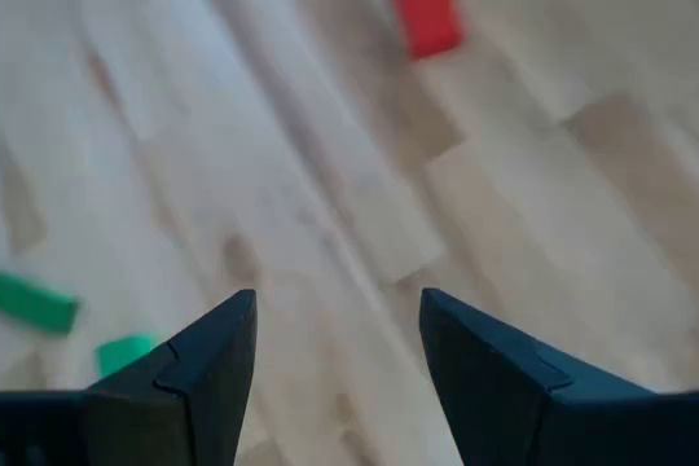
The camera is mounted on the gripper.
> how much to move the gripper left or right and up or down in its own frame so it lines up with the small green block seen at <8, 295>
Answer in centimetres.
It's 21.0 centimetres left and 8.2 centimetres down in the gripper's frame.
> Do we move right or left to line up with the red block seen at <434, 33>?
Looks like right.
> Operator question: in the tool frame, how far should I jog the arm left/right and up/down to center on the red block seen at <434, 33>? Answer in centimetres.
In the gripper's frame, pointing the fingers straight at the red block seen at <434, 33> calls for a shift of 6.4 centimetres right and 8.0 centimetres up.
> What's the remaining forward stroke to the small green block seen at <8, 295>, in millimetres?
152 millimetres in the pointing direction.
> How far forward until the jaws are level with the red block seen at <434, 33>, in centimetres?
That'd be 17.0 centimetres.
